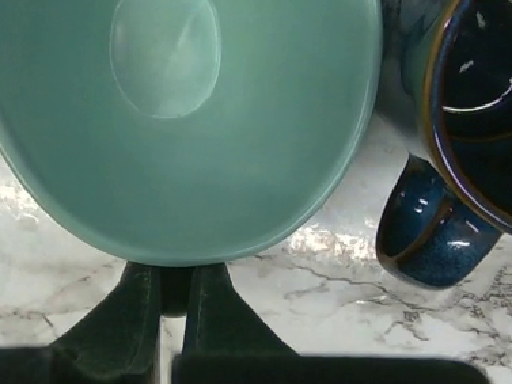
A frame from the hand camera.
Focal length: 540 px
> Going from the top of the image toward the bottom, which do you get to later: the teal cup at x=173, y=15 or the mug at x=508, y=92?
(A) the mug
(B) the teal cup
A
> Looking through the wrist camera, on which side of the gripper would you not find the mug: left or right?
(A) right
(B) left
B
> If paper is unrolled rightward across the image from beyond both, which of the teal cup or the mug vanishes under it second?
(A) the teal cup
(B) the mug
B
